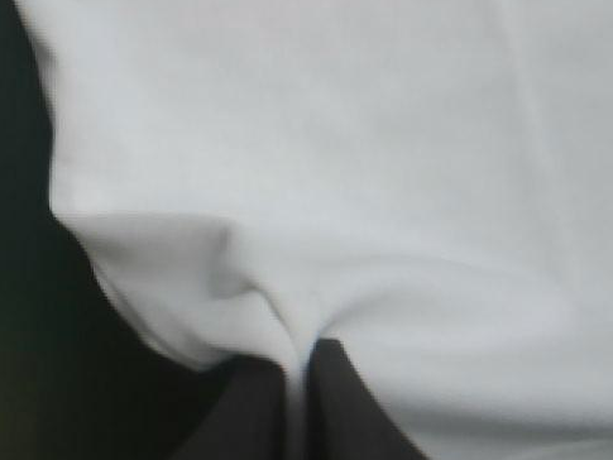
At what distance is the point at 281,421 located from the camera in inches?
3.86

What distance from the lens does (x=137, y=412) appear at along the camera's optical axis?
0.600ft

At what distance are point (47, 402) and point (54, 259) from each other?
0.041 metres

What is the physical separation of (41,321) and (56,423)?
0.097 ft

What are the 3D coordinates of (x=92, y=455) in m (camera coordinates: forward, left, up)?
(0.181, 0.061, -0.065)

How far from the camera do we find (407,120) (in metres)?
0.174

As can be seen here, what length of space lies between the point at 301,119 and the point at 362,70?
0.075 feet

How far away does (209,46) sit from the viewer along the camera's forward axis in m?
0.163

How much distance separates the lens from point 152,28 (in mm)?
161

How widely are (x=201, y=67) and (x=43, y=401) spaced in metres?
0.105

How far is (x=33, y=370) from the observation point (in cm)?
18.0

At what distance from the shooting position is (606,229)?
0.181m

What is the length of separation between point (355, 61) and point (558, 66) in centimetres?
6.0

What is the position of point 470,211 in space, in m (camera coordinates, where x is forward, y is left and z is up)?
(0.175, -0.046, 0.005)

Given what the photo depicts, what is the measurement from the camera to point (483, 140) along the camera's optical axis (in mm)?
178

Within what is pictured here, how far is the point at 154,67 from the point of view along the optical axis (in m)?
0.160

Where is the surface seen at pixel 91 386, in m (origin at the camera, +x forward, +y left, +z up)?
(0.182, 0.062, -0.045)

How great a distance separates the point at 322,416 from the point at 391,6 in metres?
0.125
